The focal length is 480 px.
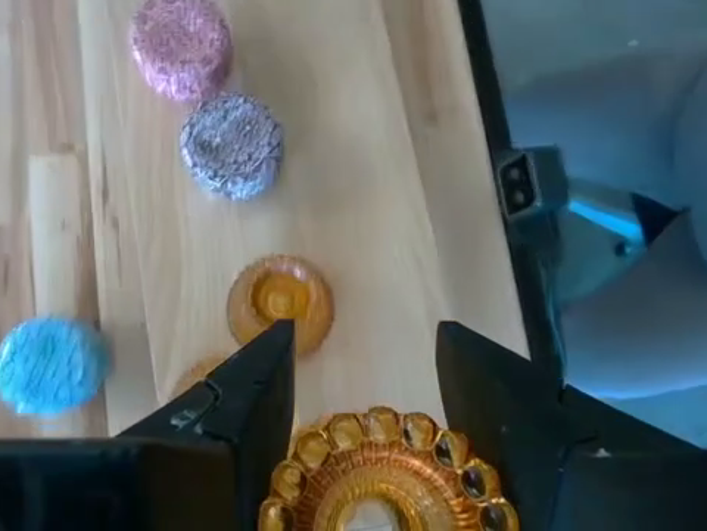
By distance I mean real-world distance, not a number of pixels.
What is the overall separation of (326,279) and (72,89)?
0.262m

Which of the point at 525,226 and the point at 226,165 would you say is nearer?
the point at 226,165

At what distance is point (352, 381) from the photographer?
12.44 inches

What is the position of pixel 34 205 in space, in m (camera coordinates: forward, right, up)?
(0.349, -0.244, 0.046)

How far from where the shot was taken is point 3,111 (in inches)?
14.16

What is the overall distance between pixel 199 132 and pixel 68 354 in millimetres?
166

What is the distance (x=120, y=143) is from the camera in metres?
0.369

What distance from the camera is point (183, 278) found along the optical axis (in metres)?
0.313

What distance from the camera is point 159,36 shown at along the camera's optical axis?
0.301 m

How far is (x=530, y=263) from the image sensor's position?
38.9cm

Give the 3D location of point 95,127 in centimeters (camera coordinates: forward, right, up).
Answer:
(36.8, -20.7, 11.0)

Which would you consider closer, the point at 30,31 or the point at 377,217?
the point at 377,217

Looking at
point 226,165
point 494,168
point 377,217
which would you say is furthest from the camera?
point 494,168

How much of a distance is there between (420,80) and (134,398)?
34.5 cm

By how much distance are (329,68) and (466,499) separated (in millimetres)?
337

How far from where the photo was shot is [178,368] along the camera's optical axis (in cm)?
30.2

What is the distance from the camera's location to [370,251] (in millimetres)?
335
